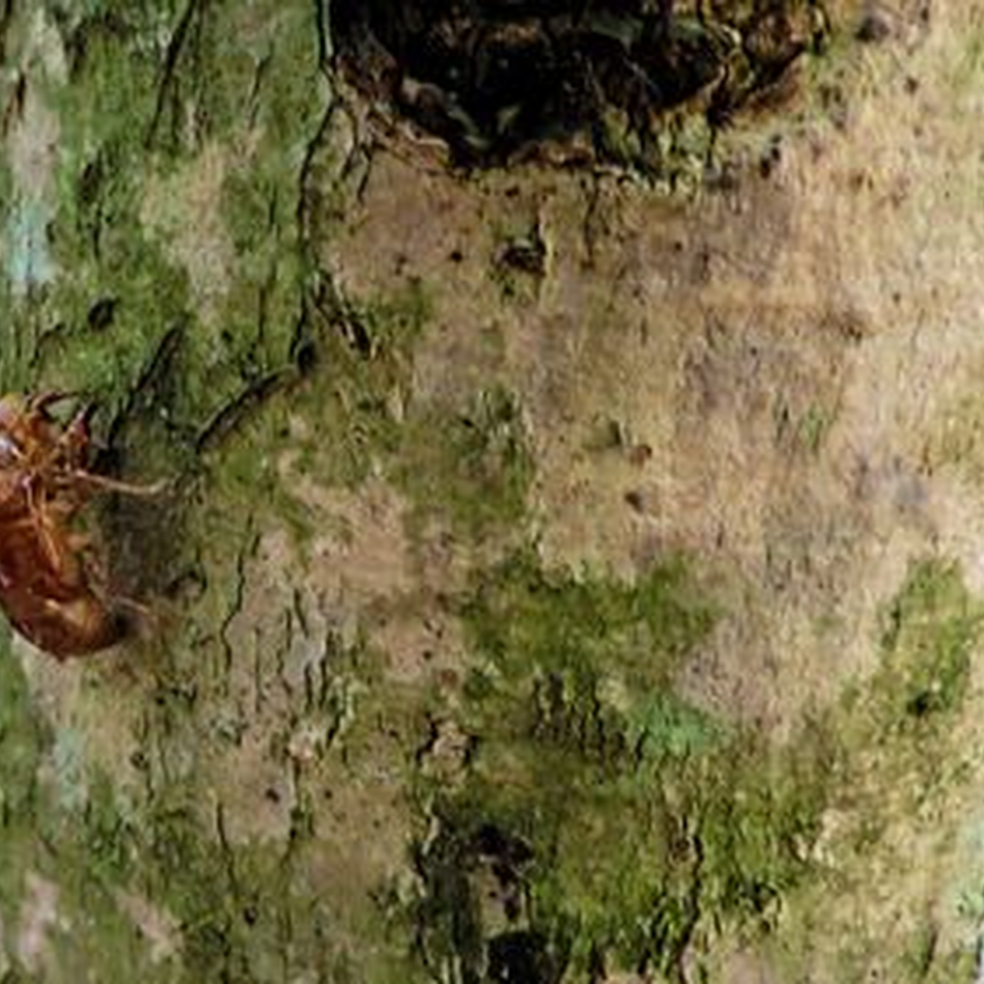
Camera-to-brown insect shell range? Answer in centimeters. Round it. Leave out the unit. 28
